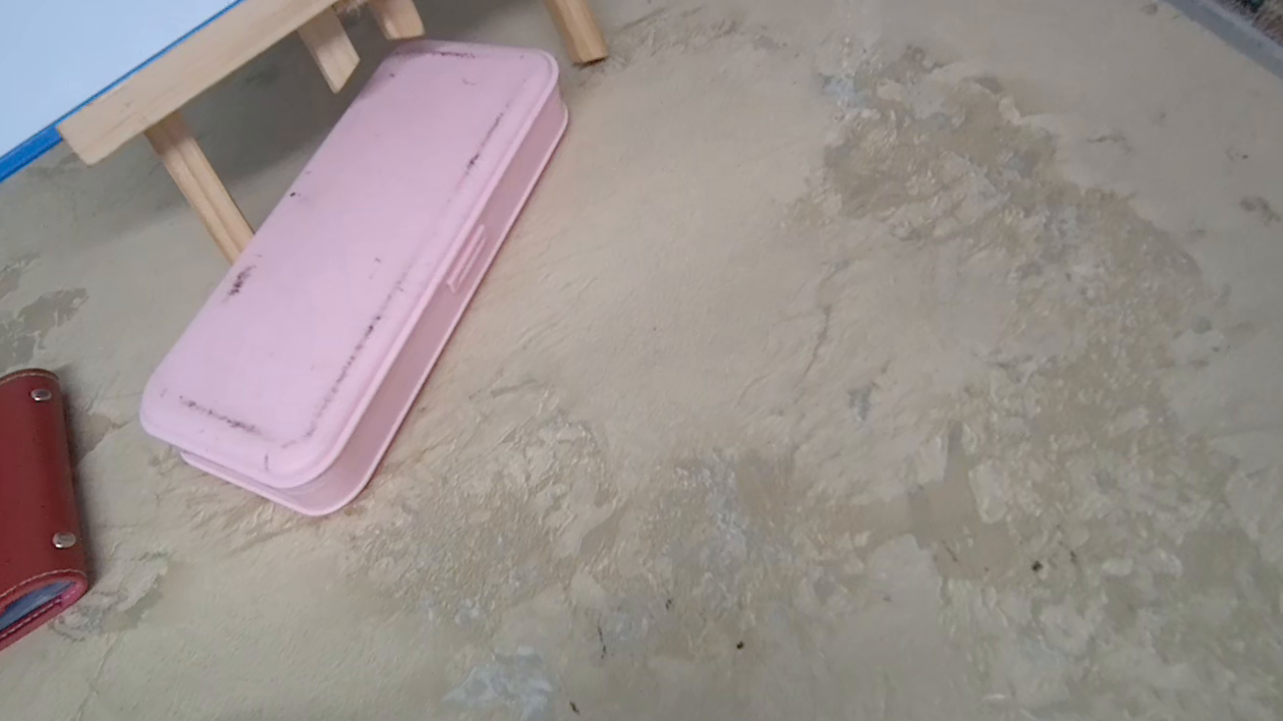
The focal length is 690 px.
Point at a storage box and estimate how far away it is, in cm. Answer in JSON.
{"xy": [281, 391], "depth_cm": 23.1}
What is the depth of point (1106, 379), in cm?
20.1
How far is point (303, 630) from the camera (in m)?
0.22
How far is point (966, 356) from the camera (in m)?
0.21
